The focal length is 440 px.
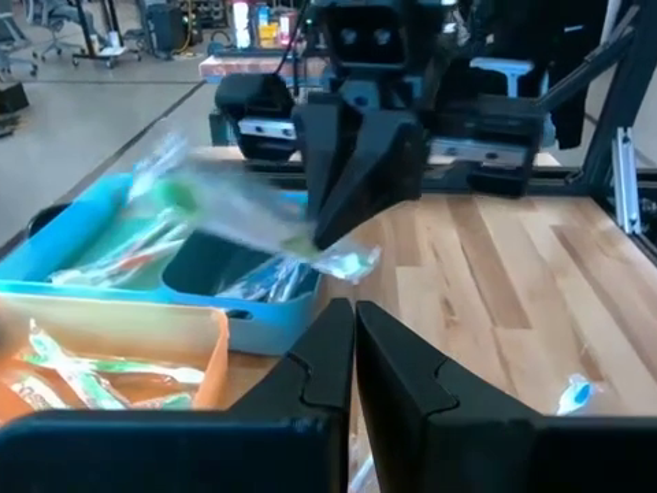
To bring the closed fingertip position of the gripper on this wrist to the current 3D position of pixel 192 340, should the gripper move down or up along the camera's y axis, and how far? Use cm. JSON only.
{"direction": "down", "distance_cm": 6.5}

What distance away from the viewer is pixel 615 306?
489 mm

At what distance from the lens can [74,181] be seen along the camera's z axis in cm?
274.7

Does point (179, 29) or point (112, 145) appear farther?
point (179, 29)

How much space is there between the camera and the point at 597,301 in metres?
0.495

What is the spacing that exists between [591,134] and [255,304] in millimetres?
583

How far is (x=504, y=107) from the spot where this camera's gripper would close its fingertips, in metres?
0.165

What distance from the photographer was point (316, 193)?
0.226 metres

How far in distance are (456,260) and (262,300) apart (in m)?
0.259

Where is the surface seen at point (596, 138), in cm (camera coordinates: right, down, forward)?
(39.0, -15.7, 66.0)

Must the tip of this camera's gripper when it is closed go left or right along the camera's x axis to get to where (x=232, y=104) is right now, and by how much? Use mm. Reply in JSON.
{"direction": "left", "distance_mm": 66}

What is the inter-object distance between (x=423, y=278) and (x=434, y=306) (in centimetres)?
5.1

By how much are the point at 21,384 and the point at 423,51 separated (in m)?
0.413

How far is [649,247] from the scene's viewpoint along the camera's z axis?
584mm

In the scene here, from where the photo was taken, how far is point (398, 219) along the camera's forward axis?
2.129 feet

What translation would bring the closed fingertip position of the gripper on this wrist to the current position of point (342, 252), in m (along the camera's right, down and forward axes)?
(0.002, -0.017, 0.121)

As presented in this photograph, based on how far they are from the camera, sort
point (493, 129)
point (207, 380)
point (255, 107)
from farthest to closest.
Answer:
point (207, 380) → point (255, 107) → point (493, 129)

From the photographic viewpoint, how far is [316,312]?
468 mm

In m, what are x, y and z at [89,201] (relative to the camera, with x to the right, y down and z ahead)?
(-0.320, -0.059, 0.578)

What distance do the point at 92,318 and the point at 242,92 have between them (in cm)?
26.3

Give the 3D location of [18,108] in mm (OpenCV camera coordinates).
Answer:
(-2861, -1269, 3945)

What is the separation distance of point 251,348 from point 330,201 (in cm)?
23.5

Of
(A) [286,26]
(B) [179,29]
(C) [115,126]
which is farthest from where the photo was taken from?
(B) [179,29]

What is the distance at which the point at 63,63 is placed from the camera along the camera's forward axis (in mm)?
5130

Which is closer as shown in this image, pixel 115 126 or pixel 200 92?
pixel 115 126

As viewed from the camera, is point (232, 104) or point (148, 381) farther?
point (148, 381)

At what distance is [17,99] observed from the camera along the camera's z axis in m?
3.863
